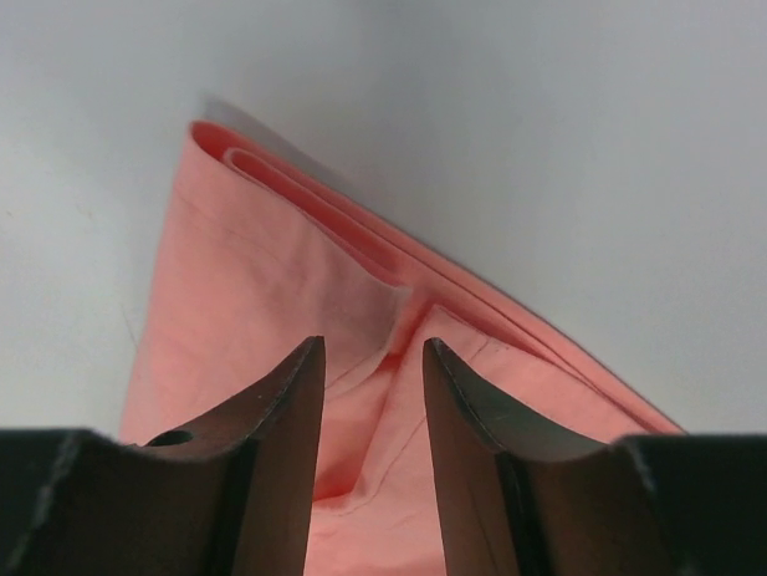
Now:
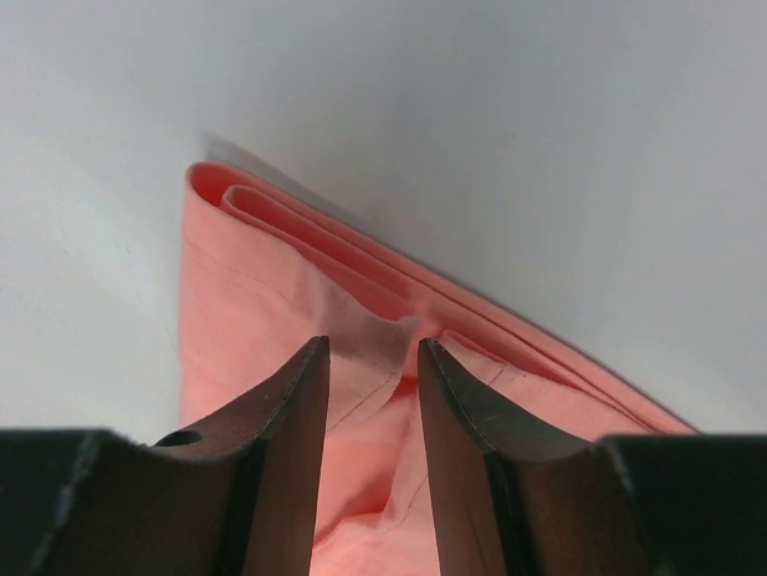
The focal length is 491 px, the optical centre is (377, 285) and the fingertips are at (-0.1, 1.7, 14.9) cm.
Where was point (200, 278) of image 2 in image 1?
[187, 241]
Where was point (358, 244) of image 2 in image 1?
[353, 215]
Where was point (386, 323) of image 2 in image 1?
[379, 297]
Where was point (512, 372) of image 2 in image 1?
[496, 345]
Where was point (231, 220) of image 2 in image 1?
[236, 177]
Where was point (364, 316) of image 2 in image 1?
[360, 287]
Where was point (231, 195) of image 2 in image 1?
[232, 157]
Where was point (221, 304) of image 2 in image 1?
[208, 267]
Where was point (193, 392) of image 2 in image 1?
[158, 364]
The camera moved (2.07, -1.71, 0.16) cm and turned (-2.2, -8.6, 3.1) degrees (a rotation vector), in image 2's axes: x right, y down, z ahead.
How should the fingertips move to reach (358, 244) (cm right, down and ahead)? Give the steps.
In image 1: (353, 215)
Lens distortion: small
Corrected for the turn = (353, 215) rotated by (2.2, 8.6, -3.1) degrees = (423, 195)
Shift in x = 423 - 358 = 65 px
Pixels from centre = 423 - 377 = 46 px
Depth = (focal length · move right - pixels from centre · move ahead) / shift = (491 · 2.07 - 46 · 0.16) / 65 = (1016.37 - 7.36) / 65 = 1009.01 / 65 = 15.5 cm
Right of the camera = (x - centre x) · depth / focal length = (358 - 377) · 15.5 / 491 = -0.6 cm
Down from the camera = (y - centre y) · depth / focal length = (244 - 285) · 15.5 / 491 = -1.3 cm
From the fingertips = (right, down, depth) - fingertips = (-0.6, -1.3, 15.5) - (-0.1, 1.7, 14.9) = (-0.5, -3.0, 0.6) cm
Would closing now pinch that exact spot? no
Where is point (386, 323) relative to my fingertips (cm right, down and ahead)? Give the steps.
In image 1: (379, 297)
Lens distortion: small
Corrected for the turn = (379, 297) rotated by (2.2, 8.6, -3.1) degrees = (453, 276)
Shift in x = 453 - 386 = 67 px
Pixels from centre = 453 - 377 = 76 px
Depth = (focal length · move right - pixels from centre · move ahead) / shift = (491 · 2.07 - 76 · 0.16) / 67 = (1016.37 - 12.16) / 67 = 1004.21 / 67 = 15.0 cm
Right of the camera = (x - centre x) · depth / focal length = (386 - 377) · 15.0 / 491 = 0.3 cm
Down from the camera = (y - centre y) · depth / focal length = (323 - 285) · 15.0 / 491 = 1.2 cm
From the fingertips = (right, down, depth) - fingertips = (0.3, 1.2, 15.0) - (-0.1, 1.7, 14.9) = (0.4, -0.5, 0.1) cm
Would closing now pinch that exact spot? maybe
